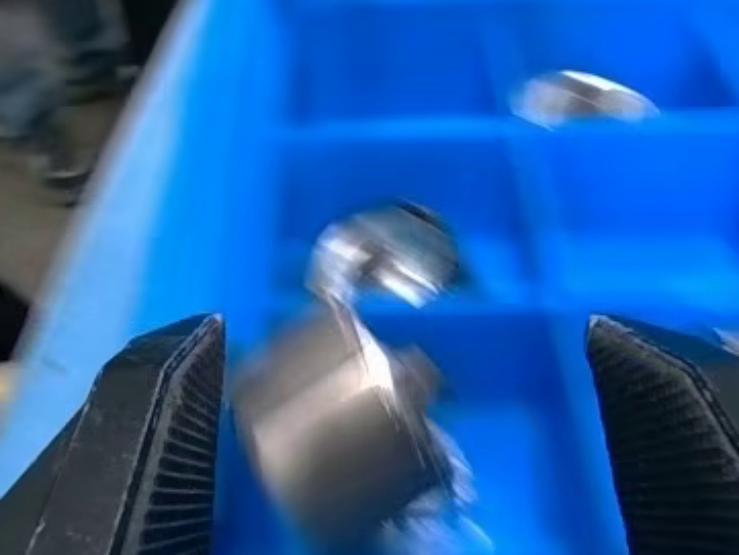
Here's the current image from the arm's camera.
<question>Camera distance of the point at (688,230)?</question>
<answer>194 mm</answer>
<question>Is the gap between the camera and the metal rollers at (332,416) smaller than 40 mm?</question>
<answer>no</answer>
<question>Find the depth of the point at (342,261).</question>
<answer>164 mm</answer>
